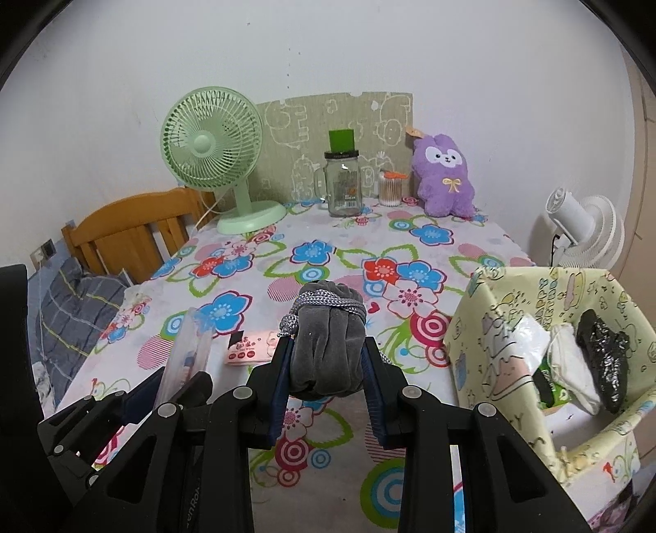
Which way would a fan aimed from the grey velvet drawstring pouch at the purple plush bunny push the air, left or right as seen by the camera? right
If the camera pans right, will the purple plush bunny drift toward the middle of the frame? yes
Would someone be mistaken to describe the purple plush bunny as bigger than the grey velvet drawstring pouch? no
